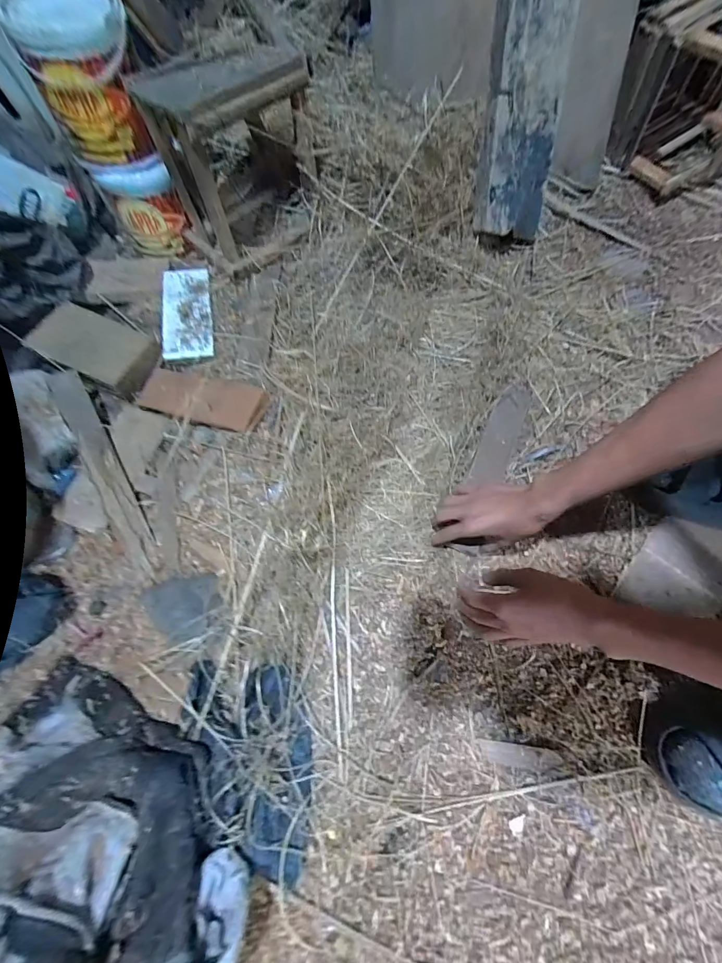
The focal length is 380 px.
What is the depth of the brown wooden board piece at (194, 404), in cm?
69.1
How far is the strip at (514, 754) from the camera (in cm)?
45.8
